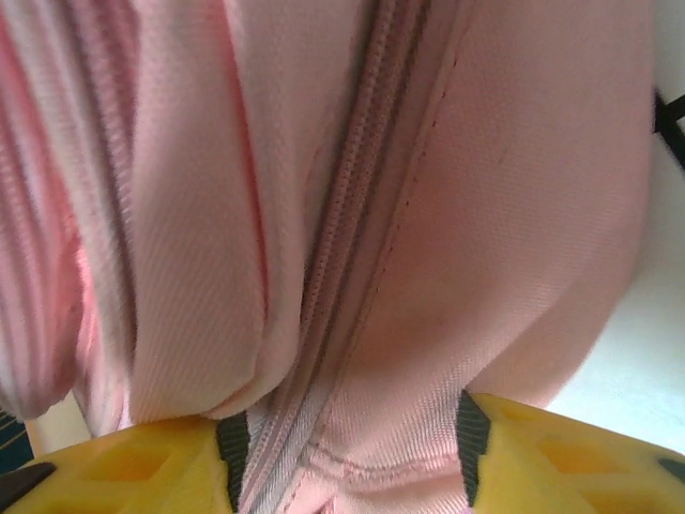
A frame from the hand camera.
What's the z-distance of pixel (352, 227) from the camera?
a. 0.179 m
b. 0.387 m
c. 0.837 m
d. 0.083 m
d

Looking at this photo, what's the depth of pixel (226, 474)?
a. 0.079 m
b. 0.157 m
a

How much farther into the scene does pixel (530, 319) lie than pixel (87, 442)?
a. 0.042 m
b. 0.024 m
b

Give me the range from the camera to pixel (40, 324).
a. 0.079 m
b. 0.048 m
a

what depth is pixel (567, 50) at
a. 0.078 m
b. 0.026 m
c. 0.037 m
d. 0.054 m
a

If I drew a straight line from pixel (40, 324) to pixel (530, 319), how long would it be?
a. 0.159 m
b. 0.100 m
b

